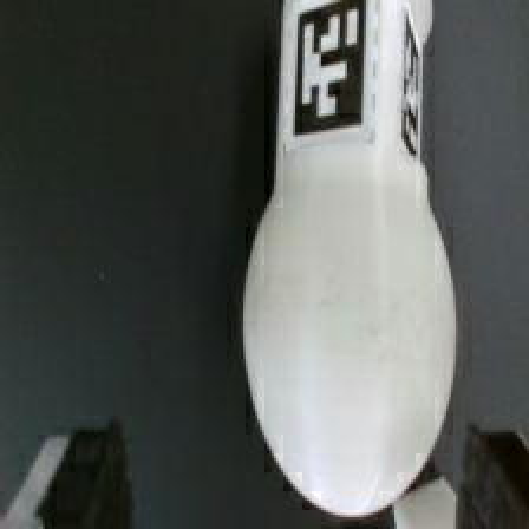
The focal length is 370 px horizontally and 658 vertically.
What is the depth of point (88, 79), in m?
0.139
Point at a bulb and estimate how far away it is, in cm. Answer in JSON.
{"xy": [350, 308], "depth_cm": 8.4}
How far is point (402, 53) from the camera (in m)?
0.099
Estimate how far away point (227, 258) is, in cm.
14.1
